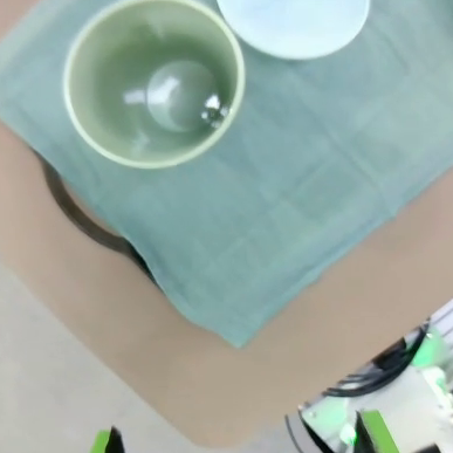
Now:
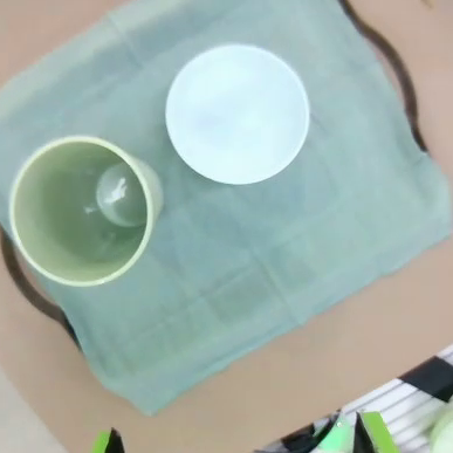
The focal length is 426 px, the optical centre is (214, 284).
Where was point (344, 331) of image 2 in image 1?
[436, 219]
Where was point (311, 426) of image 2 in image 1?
[402, 341]
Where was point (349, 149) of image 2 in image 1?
[409, 22]
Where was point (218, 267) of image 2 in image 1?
[296, 161]
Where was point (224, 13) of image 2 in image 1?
out of view
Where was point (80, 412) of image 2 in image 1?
[160, 357]
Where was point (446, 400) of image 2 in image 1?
out of view
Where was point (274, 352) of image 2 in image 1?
[367, 252]
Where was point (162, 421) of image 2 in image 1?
[254, 352]
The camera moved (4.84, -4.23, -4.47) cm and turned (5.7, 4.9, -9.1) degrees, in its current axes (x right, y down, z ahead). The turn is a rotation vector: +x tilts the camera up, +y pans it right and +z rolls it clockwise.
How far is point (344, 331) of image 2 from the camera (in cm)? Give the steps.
In image 1: (436, 219)
Lens distortion: too large to triangulate
Depth by eye ~ 43.5 cm
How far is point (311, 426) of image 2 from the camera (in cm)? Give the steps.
In image 1: (402, 341)
Lens distortion: too large to triangulate
Depth by eye ~ 59.8 cm
